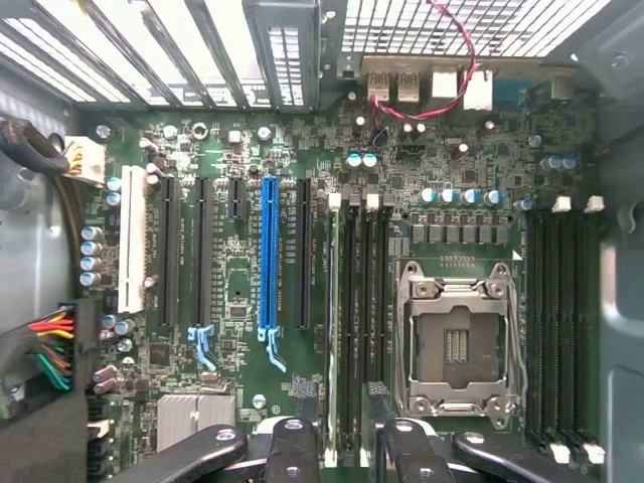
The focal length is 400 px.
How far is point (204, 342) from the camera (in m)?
0.229
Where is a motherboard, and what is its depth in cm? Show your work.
Pixel: (292, 261)
Endpoints: (86, 287), (593, 271)
Apparent span = sqrt((593 - 86)^2 + (287 - 271)^2) = 507 px
Real span ≈ 31.6 cm
Depth = focal length * real span / apparent span = 400 * 31.6 / 507 = 24.9 cm
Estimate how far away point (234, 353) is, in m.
0.243
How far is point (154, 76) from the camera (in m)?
0.203
